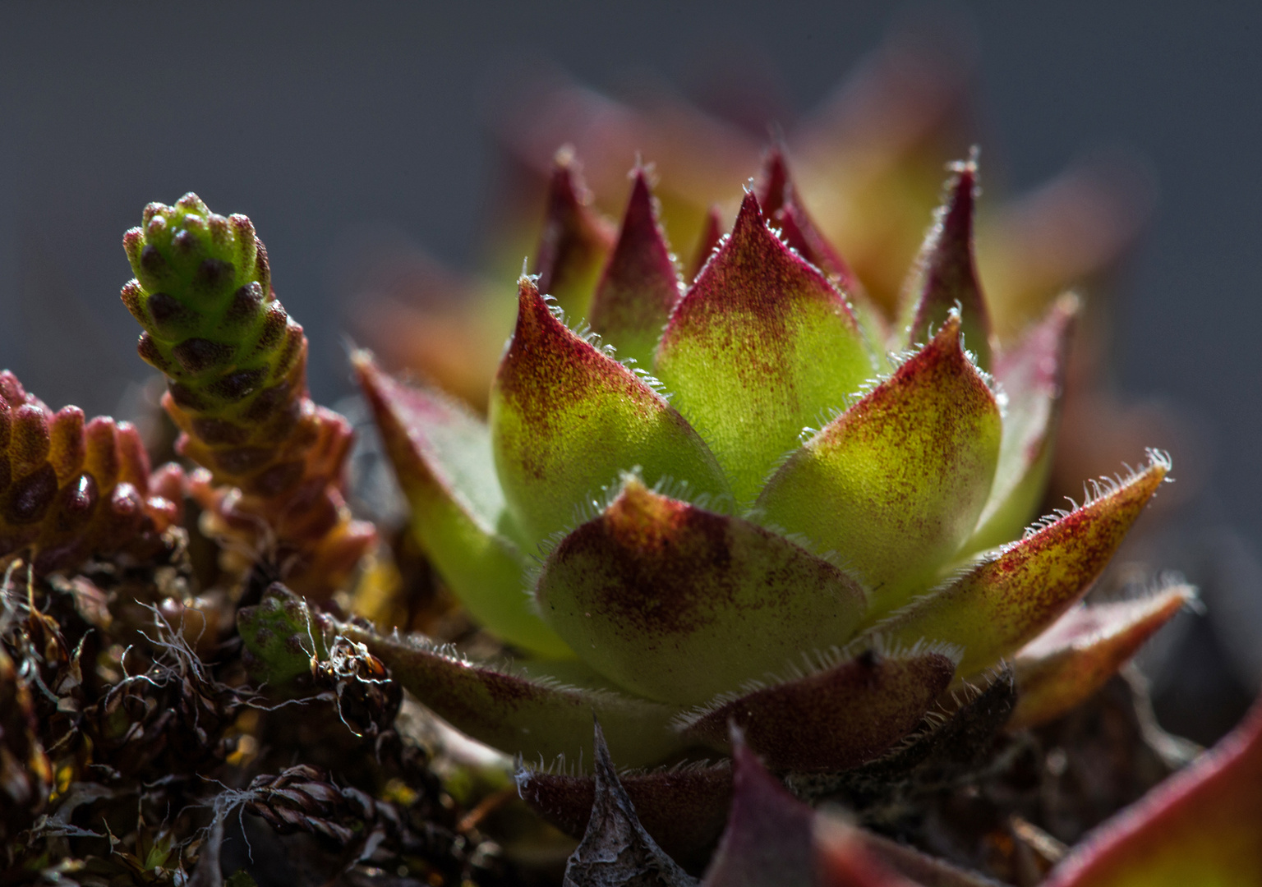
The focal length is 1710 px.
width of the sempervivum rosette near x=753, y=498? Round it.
3 centimetres
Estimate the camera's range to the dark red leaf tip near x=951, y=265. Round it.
8 centimetres
